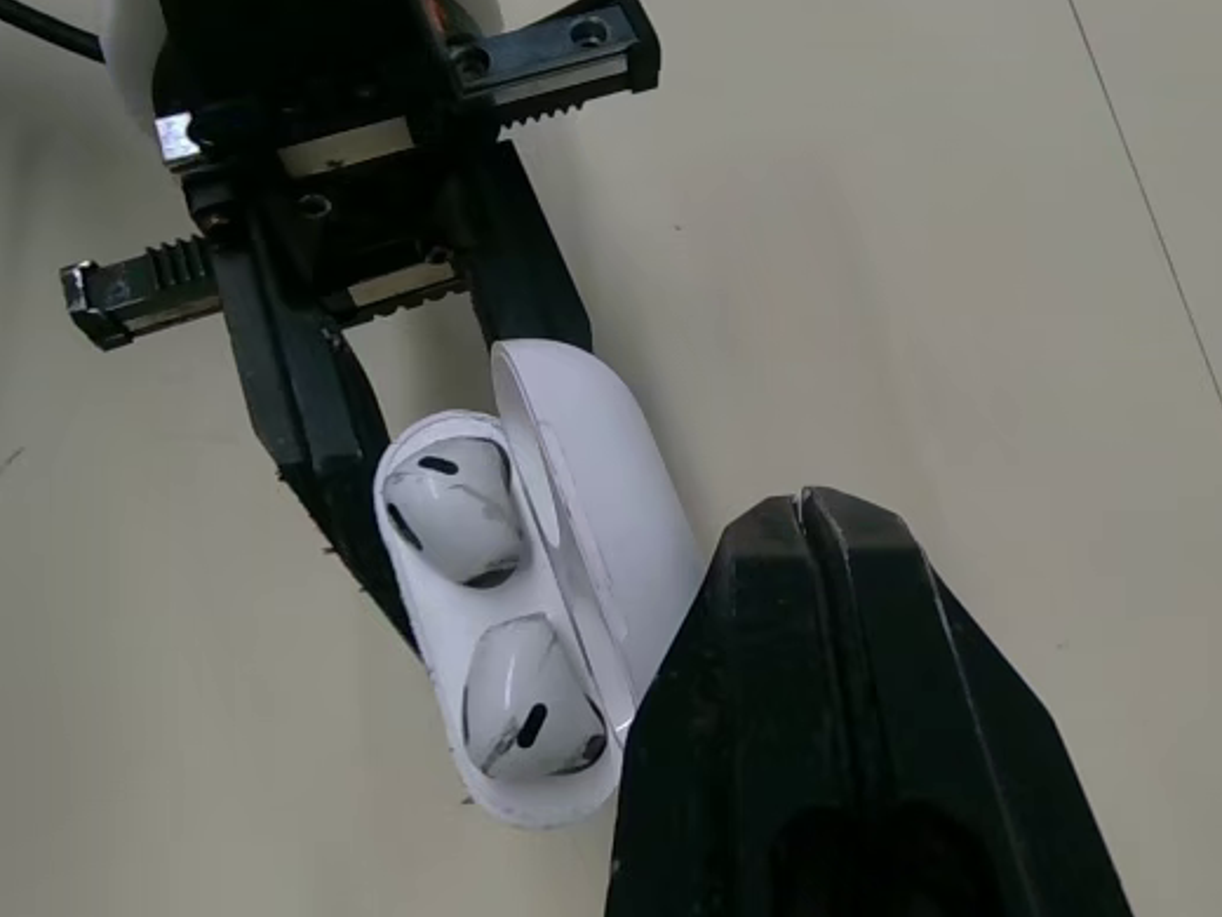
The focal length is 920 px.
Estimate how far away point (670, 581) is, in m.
0.097
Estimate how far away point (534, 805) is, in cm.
9.8
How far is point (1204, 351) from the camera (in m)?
0.284
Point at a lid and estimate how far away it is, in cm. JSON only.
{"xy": [628, 567], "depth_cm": 9.7}
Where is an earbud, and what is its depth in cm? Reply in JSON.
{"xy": [452, 509], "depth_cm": 10.8}
